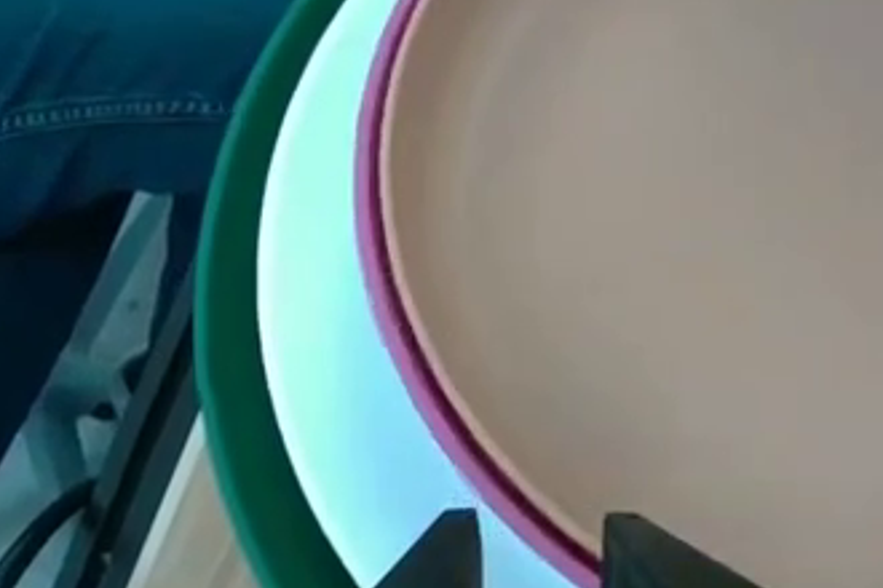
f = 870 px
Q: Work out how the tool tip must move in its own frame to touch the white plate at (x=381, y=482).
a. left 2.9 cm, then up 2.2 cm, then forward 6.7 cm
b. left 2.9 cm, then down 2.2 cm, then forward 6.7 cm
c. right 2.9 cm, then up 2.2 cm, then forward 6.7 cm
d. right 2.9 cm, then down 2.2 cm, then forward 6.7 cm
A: b.
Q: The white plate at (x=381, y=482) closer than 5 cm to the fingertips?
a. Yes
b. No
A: b.
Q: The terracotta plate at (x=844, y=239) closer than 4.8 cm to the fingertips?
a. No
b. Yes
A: a.
